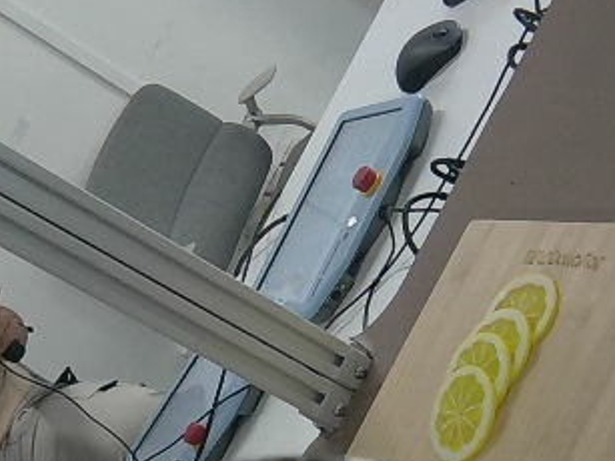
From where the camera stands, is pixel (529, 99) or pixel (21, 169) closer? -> pixel (21, 169)
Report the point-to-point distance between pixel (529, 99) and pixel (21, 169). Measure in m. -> 0.383 meters
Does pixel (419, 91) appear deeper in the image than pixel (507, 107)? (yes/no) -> yes
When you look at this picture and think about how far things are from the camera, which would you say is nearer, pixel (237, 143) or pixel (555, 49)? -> pixel (555, 49)
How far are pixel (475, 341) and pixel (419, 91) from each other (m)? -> 0.680 meters
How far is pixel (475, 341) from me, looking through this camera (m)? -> 0.574 meters
